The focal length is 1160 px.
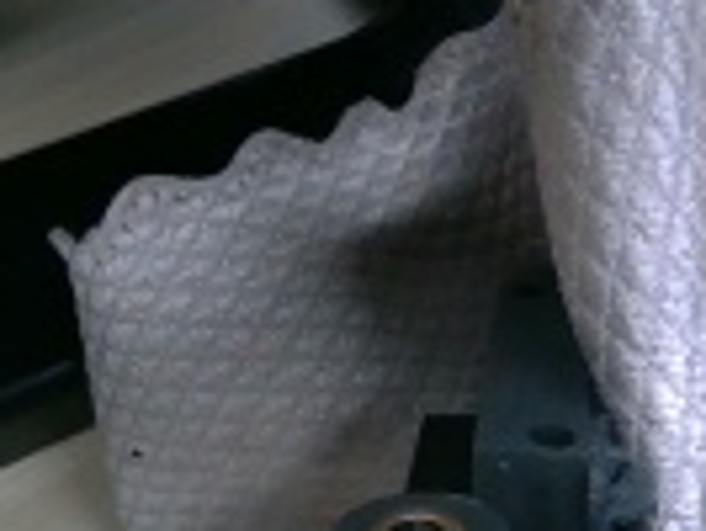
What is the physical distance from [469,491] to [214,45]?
0.313 feet

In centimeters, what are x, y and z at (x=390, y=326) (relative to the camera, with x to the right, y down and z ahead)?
(0.4, 0.6, 11.1)

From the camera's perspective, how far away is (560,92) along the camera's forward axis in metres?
0.09

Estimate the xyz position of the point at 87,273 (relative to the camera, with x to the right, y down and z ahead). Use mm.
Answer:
(-25, 1, 118)

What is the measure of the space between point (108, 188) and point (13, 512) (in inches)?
1.45

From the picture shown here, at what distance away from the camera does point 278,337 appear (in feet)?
0.36

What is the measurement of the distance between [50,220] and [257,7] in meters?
0.05

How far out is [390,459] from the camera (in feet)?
0.36

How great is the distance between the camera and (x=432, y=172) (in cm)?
10.9

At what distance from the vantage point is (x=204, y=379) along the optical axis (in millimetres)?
109

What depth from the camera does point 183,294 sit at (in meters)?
0.11

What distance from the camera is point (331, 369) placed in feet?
0.36

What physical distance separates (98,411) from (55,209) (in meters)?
0.03

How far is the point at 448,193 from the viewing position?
10.9cm

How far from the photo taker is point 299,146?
11.3 centimetres

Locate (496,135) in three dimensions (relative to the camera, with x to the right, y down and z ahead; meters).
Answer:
(0.013, -0.012, 0.105)
